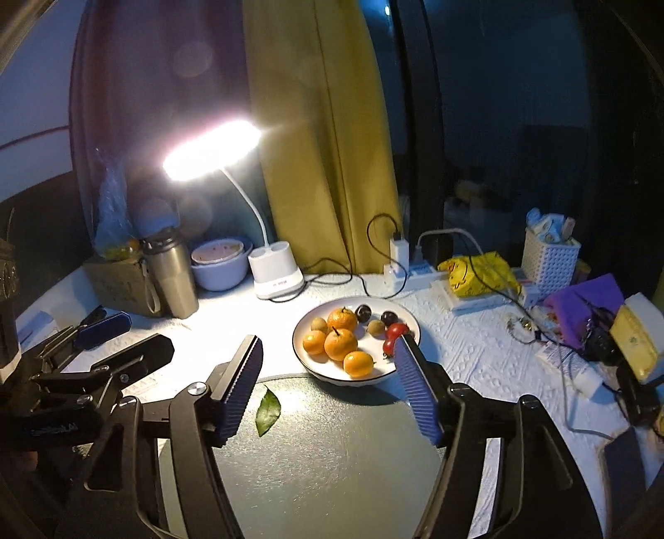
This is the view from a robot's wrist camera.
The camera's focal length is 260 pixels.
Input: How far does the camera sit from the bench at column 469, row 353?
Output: 0.309 m
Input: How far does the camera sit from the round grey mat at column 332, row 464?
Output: 0.201 m
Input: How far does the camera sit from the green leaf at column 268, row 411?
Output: 0.265 m
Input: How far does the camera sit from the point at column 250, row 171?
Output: 0.467 m
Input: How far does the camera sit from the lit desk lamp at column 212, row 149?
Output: 0.315 m
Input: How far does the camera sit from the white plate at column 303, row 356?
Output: 0.331 m
